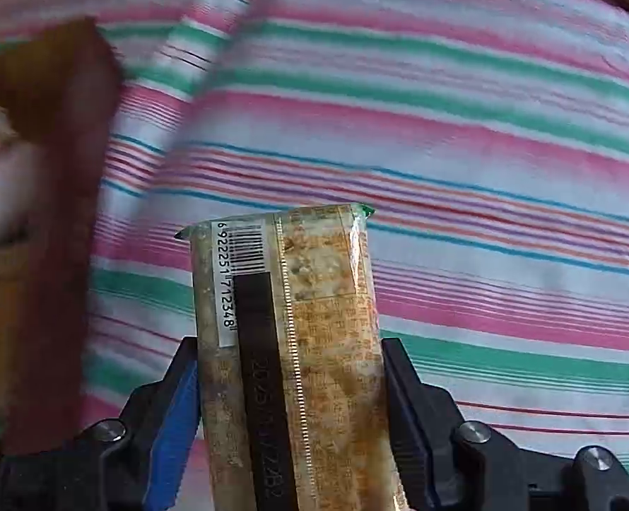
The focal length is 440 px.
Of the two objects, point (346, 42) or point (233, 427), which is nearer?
point (233, 427)

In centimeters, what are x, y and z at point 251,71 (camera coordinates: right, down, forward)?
(-3.7, -11.2, 24.5)

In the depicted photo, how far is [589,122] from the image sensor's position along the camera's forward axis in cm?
21.4

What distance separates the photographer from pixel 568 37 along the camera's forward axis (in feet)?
0.793

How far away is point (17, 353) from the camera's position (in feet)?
0.528

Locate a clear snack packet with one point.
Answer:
(300, 389)

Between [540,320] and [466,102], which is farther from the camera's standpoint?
[466,102]

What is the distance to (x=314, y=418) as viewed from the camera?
0.103 metres

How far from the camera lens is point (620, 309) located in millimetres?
173

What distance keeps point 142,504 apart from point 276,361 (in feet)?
0.169

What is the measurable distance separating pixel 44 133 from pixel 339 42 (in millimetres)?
207

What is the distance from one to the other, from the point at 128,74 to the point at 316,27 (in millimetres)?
131

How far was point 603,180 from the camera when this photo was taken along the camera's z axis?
0.199m

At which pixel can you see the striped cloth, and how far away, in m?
[548, 177], 0.203 m

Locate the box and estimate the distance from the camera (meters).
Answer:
(60, 191), 0.177 meters

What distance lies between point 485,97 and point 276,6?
15.7 centimetres

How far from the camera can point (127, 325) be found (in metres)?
0.187

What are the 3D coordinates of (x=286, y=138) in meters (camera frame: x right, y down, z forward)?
(-0.014, -0.061, 0.222)

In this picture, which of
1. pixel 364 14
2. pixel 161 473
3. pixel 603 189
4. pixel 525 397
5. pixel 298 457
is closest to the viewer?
pixel 161 473

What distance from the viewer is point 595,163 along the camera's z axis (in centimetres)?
20.4
